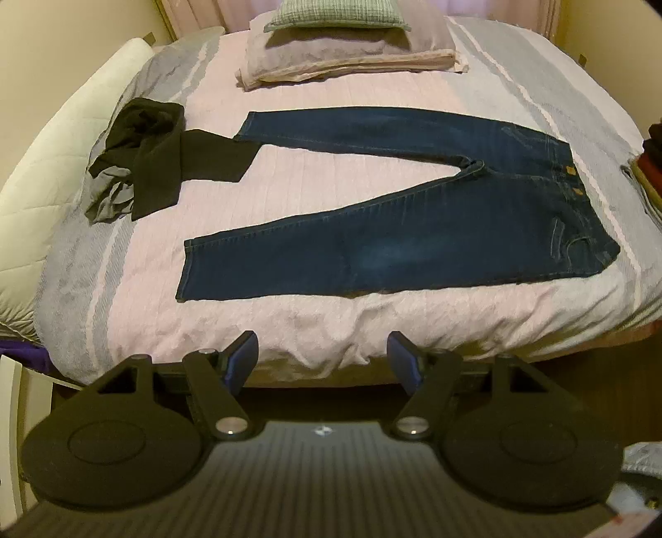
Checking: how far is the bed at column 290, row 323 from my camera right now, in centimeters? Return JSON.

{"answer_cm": 43.8}

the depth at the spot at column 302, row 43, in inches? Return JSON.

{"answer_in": 30.3}

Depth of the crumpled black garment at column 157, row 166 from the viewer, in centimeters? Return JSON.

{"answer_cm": 67.8}

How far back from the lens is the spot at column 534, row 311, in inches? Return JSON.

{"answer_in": 15.1}

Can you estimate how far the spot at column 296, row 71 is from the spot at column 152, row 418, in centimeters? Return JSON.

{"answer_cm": 98.8}

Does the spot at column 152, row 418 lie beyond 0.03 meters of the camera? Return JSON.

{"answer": true}

